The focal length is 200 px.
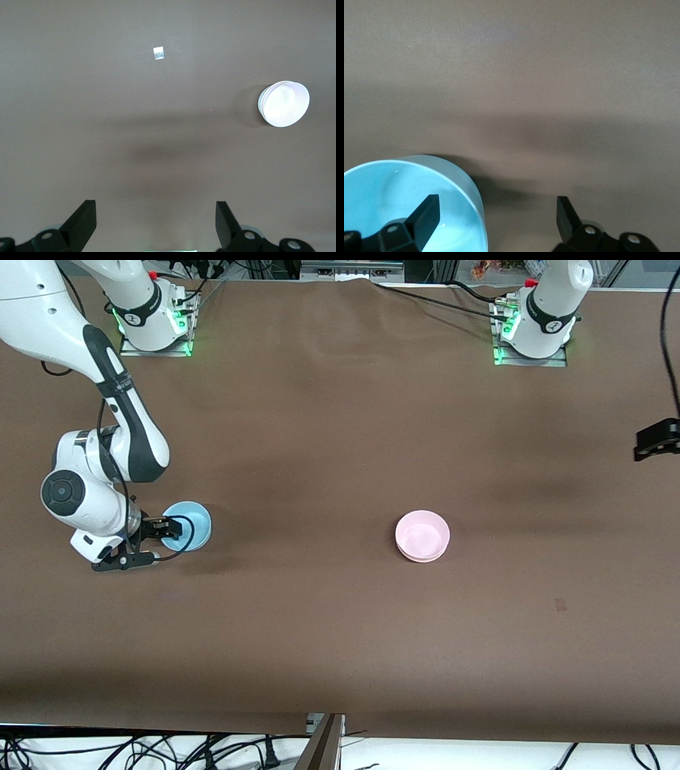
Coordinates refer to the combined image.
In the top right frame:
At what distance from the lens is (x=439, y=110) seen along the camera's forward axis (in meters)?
0.17

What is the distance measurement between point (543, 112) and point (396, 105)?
12.2cm

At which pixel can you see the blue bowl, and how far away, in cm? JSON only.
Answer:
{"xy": [401, 204], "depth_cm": 17.9}

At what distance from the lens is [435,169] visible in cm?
13.1

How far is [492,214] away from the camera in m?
0.18

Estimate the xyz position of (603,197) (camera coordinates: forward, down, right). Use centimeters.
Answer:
(17.6, 6.2, 7.9)

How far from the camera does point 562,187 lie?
0.17 metres

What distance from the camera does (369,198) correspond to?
16.6cm

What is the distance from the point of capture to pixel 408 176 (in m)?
0.18

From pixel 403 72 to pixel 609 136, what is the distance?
0.18m

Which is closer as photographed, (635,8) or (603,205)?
(635,8)

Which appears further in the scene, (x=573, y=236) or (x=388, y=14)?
(x=388, y=14)

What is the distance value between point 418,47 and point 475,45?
0.04 metres

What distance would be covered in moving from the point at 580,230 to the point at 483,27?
152 millimetres

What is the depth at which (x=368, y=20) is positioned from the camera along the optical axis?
15.8 centimetres

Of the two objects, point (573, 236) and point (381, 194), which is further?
point (381, 194)

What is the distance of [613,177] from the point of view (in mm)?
172

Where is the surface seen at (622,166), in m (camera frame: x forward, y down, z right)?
(0.171, 0.033, 0.093)
